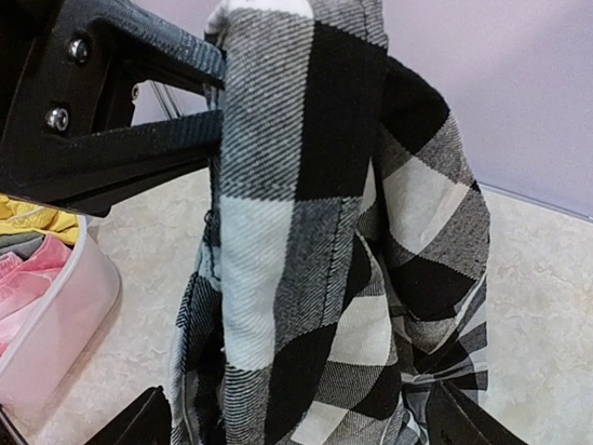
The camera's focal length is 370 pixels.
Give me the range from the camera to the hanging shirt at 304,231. Roughly 7.9 cm.
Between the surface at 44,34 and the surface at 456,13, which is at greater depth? The surface at 456,13.
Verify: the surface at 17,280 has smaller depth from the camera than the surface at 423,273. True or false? False.
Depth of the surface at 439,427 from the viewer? Roughly 8.4 cm.
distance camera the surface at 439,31 Roughly 41.3 cm.
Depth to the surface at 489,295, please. Roughly 44.6 cm.
